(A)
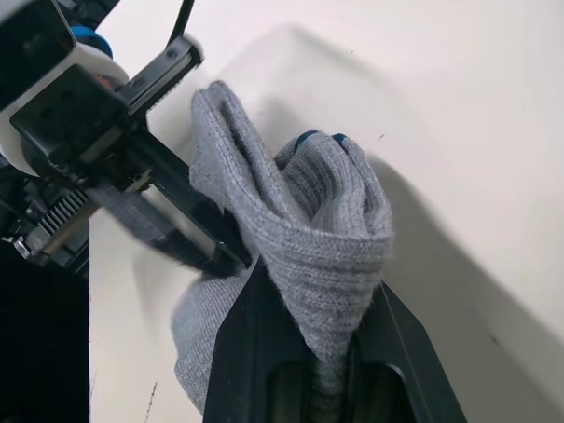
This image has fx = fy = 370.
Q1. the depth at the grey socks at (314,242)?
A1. Close to 2.3 inches.

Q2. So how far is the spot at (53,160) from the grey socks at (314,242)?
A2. Roughly 4.8 inches.

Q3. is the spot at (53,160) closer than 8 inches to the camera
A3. yes

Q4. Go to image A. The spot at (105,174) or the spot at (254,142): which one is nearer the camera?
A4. Closer: the spot at (254,142)

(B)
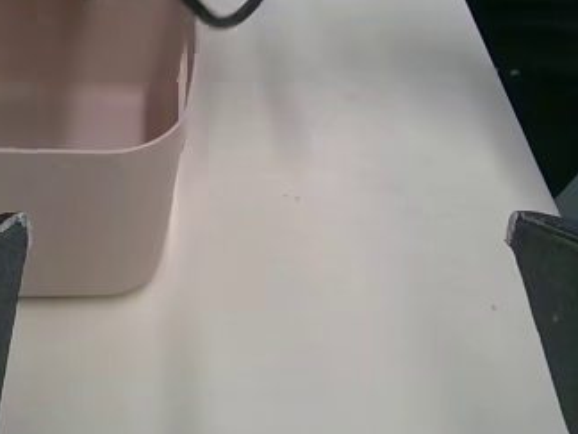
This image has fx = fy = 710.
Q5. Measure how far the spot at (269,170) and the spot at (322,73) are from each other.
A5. ~4.0 inches

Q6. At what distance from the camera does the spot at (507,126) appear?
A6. Maybe 17.1 inches.

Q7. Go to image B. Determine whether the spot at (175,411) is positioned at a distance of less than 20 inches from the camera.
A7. yes

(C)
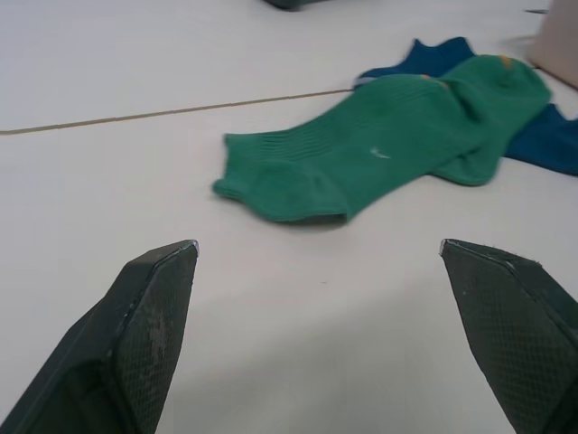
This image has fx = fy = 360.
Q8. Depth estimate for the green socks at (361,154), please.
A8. Maybe 9.6 inches.

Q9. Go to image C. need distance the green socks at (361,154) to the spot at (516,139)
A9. Close to 5.8 inches.

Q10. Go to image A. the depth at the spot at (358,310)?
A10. Roughly 2.4 inches from the viewpoint.

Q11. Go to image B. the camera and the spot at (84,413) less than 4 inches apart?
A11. no

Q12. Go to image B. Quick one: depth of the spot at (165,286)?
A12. Its depth is about 12.8 inches.

